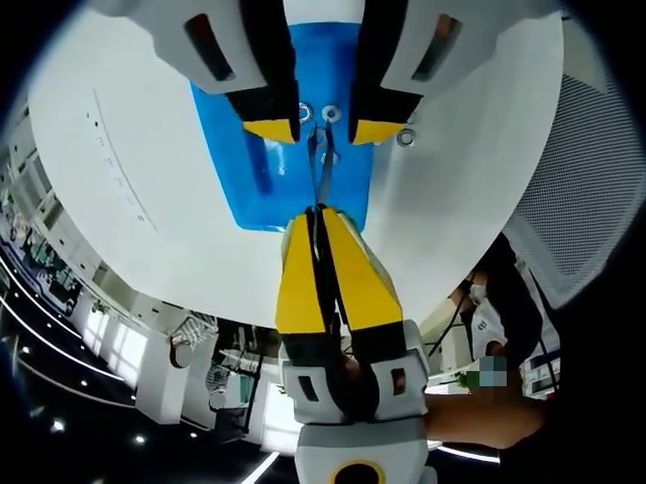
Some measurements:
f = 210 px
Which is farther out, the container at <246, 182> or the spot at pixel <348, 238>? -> The container at <246, 182>.
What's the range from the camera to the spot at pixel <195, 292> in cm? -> Approximately 51.8 cm.
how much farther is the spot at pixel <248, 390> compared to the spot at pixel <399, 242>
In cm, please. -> Approximately 108.0 cm.
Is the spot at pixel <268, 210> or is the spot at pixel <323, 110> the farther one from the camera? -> The spot at pixel <268, 210>.
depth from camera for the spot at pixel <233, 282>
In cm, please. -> Approximately 42.1 cm.
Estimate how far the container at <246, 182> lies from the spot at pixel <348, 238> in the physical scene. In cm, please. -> Approximately 15.9 cm.
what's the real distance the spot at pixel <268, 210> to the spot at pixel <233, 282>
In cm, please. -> Approximately 27.7 cm.
